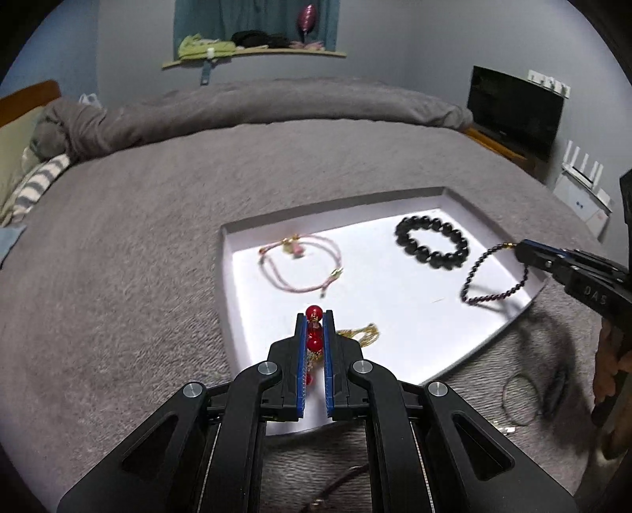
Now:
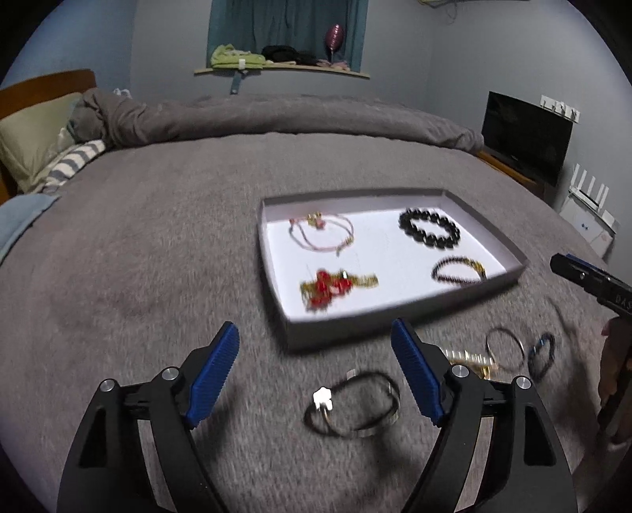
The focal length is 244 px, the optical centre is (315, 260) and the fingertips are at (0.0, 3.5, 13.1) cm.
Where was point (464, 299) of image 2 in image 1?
[481, 344]
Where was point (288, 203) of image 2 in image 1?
[256, 226]
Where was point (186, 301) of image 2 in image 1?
[148, 377]
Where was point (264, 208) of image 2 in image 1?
[227, 237]
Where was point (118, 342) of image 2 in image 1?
[92, 427]
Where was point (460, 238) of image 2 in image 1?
[469, 251]
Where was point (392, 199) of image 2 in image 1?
[384, 205]
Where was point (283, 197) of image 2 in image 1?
[249, 220]
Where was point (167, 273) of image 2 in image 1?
[124, 337]
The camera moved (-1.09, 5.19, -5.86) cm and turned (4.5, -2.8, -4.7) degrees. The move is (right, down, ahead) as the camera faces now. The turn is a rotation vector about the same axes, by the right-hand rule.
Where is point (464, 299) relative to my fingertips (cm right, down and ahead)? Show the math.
In image 1: (481, 344)
Lens distortion: too large to triangulate
Depth ~ 19.2 cm
Right of the camera ~ 13.6 cm
Down from the camera ~ 3.5 cm
From the fingertips = (right, down, depth) - fingertips = (13.6, 3.5, 19.2) - (0.0, 3.5, 13.1) = (13.6, 0.0, 6.1) cm
Would the fingertips close on that exact spot? no
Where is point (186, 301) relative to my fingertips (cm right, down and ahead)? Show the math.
In image 1: (148, 377)
Lens distortion: too large to triangulate
Depth ~ 19.1 cm
Right of the camera ~ -11.4 cm
Down from the camera ~ 3.6 cm
From the fingertips = (right, down, depth) - fingertips = (-11.4, 3.6, 19.1) - (0.0, 3.5, 13.1) = (-11.4, 0.1, 6.0) cm
Would the fingertips close on that exact spot? no
